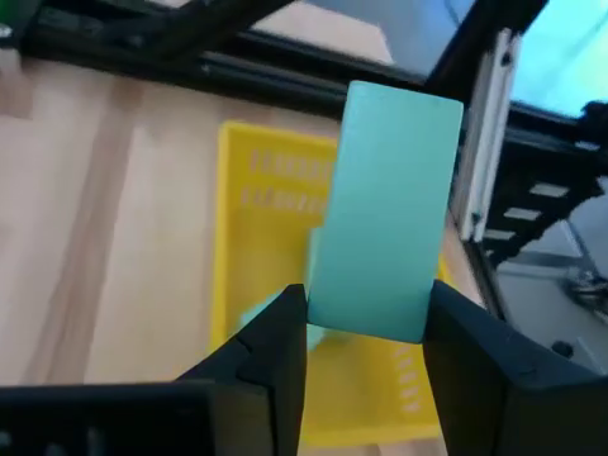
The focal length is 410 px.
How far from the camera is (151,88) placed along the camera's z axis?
0.294m

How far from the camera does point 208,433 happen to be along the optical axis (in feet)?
0.135

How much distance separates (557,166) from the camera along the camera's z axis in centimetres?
40.0

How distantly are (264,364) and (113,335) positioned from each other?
151mm

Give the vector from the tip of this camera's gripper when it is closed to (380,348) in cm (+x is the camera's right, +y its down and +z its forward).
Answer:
(2.8, 4.6, 11.5)

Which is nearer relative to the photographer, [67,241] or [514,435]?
[514,435]

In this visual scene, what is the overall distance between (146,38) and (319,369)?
0.244 metres

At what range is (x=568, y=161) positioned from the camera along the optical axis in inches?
15.69

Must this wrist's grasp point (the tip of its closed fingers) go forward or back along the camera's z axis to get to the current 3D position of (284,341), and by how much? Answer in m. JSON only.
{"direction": "back", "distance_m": 0.035}

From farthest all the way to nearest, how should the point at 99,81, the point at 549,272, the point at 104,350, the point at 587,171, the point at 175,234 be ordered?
the point at 549,272 → the point at 587,171 → the point at 99,81 → the point at 175,234 → the point at 104,350

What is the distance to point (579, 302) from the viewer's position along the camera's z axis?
57.51 inches

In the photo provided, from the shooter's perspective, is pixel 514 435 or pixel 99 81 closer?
pixel 514 435

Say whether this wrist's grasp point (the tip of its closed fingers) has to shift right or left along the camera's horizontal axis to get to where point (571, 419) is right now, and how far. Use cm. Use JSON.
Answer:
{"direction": "right", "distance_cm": 1.6}

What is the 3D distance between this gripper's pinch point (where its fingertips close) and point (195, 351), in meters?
0.116

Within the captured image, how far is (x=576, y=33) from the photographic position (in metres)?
2.855

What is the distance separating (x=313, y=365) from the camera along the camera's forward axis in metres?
0.208

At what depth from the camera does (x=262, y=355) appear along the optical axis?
6.8 centimetres

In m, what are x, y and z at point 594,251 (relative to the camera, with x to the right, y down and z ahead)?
(1.209, 0.098, 1.641)

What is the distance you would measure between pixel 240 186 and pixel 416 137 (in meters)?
0.146

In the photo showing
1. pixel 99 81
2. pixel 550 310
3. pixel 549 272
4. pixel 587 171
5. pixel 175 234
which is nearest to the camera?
pixel 175 234

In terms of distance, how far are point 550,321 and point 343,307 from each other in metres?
1.547

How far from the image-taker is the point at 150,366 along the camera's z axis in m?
0.187

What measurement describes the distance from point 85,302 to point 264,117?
183mm

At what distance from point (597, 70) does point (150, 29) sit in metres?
3.115

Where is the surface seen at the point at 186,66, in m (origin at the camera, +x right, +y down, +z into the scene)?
(-0.083, -0.115, 0.296)

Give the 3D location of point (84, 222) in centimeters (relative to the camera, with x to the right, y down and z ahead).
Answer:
(-11.5, -0.3, 21.8)

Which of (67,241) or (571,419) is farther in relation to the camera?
(67,241)
